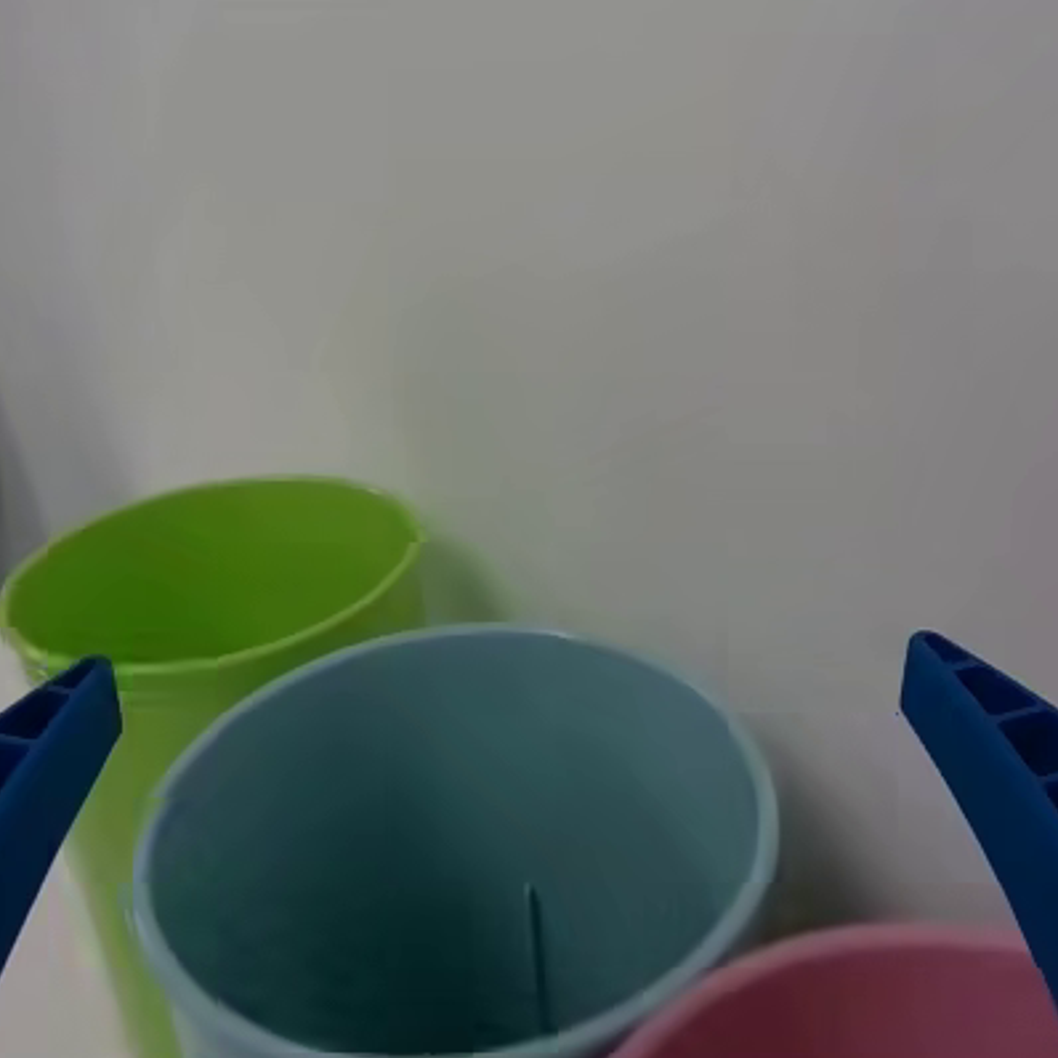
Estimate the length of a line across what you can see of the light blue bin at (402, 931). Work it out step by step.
True span ≈ 13.9 cm
Edge pixels: (139, 925), (753, 925)
Span in the image = 753 − 139 = 614 px
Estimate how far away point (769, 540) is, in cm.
31.5
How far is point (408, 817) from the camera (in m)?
0.36
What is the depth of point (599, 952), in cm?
36.4
